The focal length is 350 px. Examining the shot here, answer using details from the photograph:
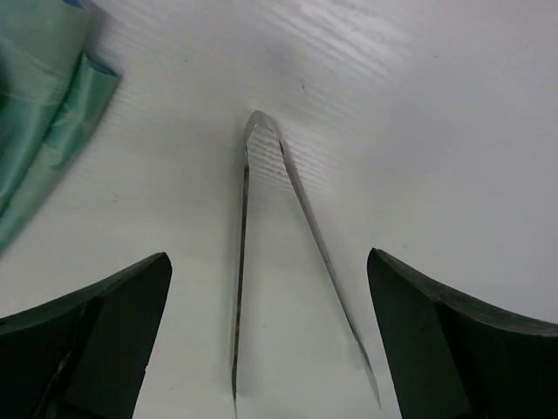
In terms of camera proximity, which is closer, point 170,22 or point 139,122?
point 170,22

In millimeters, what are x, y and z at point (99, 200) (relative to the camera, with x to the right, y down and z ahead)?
(-107, -7, 202)

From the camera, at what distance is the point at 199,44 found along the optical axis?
16.5 centimetres

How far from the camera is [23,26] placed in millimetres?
141

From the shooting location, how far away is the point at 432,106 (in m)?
0.199

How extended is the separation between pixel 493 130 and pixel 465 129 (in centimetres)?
1.9

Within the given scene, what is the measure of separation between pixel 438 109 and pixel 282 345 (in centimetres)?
22.2

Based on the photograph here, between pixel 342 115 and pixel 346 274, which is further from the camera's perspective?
pixel 346 274

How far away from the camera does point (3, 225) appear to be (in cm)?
19.7

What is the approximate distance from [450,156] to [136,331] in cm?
20.3

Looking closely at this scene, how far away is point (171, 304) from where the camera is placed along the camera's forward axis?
0.256 meters

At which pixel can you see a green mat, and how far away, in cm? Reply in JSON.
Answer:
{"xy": [35, 104], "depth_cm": 16.0}

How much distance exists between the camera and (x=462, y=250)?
0.267 metres

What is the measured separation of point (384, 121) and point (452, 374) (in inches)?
6.07

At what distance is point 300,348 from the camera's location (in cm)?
30.8

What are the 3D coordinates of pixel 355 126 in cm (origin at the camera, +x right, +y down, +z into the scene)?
(4.3, -5.0, 19.9)

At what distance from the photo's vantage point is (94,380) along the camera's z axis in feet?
0.291

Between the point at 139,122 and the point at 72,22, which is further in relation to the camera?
the point at 139,122
